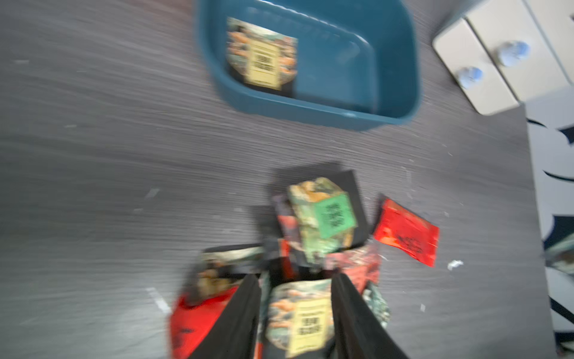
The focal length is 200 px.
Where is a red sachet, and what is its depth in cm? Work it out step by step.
Location: (403, 231)
Edge pixels: (401, 248), (417, 216)
Apparent span = √((417 − 401)² + (248 − 216)²) = 36 px
Actual span ≈ 5.1 cm
Distance from the camera = focal length × actual span ÷ apparent span = 200 × 5.1 ÷ 36 = 28.3 cm
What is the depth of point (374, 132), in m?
0.292
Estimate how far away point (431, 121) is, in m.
0.343
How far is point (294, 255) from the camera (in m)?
0.196
